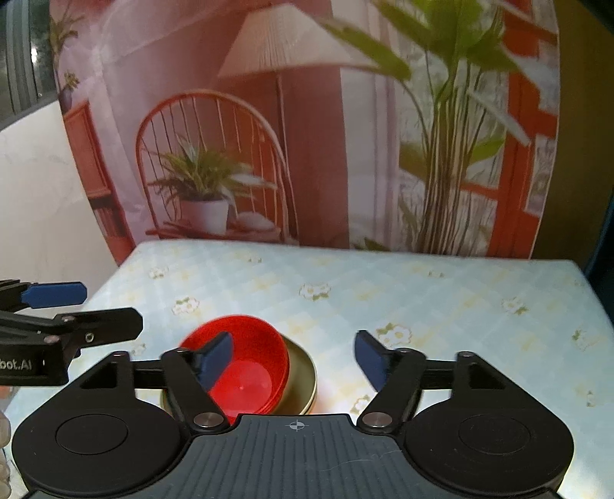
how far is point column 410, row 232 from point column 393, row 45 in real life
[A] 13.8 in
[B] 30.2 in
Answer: A
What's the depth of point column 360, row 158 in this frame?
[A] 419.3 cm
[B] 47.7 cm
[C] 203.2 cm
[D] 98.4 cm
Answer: B
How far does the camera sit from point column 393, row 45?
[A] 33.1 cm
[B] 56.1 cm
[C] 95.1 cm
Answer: A
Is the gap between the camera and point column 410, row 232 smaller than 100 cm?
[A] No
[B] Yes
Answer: B
